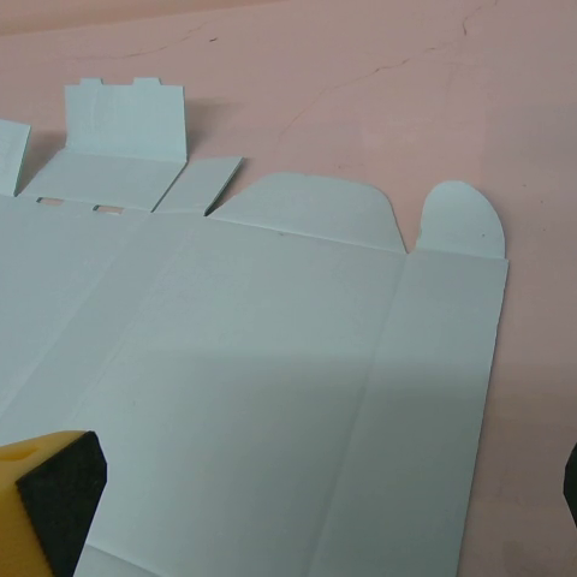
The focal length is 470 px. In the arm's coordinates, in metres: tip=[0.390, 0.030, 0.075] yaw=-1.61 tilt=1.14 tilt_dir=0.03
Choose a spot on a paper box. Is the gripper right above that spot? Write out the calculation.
Paper box: at (245, 360)
Where the gripper would land: (367, 526)
Error right in the image ~ -0.045 m
Error up in the image ~ 0.061 m
Image right, in the arm's axes = (cos(yaw), sin(yaw)) = (cos(-1.61), sin(-1.61)) = (-0.039, -0.999)
Image up, in the arm's axes = (-sin(yaw), cos(yaw)) = (0.999, -0.039)
Move = error right * image right + error up * image up = -0.045 * (-0.039, -0.999) + 0.061 * (0.999, -0.039) = (0.063, 0.043) m
New position = tip + move = (0.390, 0.030) + (0.063, 0.043) = (0.453, 0.073) m
Length of the move = sqrt(0.063**2 + 0.043**2) = 0.076 m
Lined up (within 0.02 m)? 0.076 >= 0.02, so no
